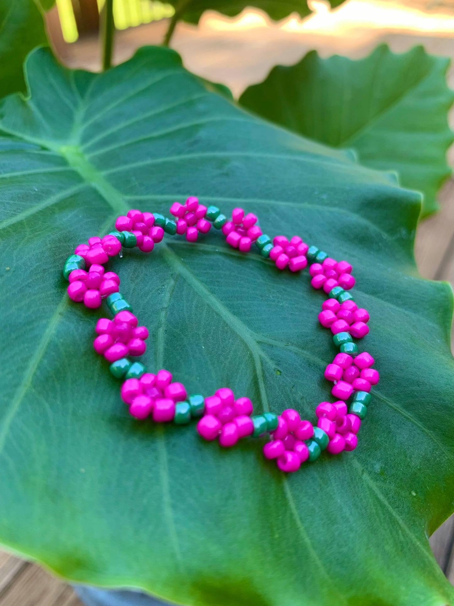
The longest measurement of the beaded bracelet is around 2.5 inches.
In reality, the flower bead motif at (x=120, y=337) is 0.4 inches wide.
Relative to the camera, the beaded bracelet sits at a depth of 5.0 inches.
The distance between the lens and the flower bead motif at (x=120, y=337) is 5.1 inches.
